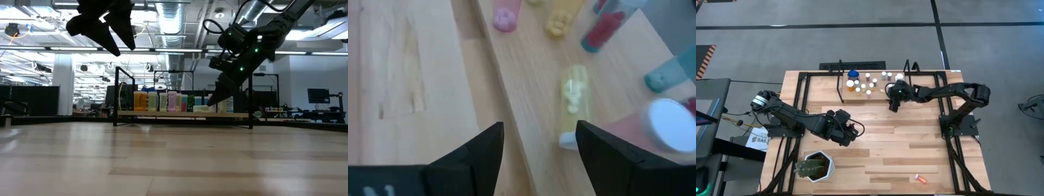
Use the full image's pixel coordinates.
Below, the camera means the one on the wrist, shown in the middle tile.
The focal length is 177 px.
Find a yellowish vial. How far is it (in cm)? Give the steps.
Location: (573, 103)
Edges: (560, 106), (588, 107)
Span in the image = √((588 − 560)² + (107 − 106)²) = 28 px
True span ≈ 2.5 cm
Distance = focal length × true span ÷ span in the image = 177 × 2.5 ÷ 28 = 15.8 cm
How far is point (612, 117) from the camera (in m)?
0.151
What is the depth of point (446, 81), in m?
0.184
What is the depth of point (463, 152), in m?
0.067
